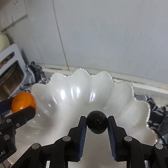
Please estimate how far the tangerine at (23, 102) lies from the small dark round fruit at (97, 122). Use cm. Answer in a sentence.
Measured point to point, the tangerine at (23, 102) and the small dark round fruit at (97, 122) are 10.6 cm apart.
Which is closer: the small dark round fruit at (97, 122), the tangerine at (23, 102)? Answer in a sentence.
In the comparison between the small dark round fruit at (97, 122) and the tangerine at (23, 102), the closer to the camera is the small dark round fruit.
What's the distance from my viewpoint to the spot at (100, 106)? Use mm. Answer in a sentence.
In this image, the depth of the spot at (100, 106) is roughly 237 mm.
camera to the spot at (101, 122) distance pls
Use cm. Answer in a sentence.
The spot at (101, 122) lies at roughly 11.0 cm from the camera.
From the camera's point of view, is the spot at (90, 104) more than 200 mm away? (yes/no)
Yes
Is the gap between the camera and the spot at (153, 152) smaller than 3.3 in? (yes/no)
Yes
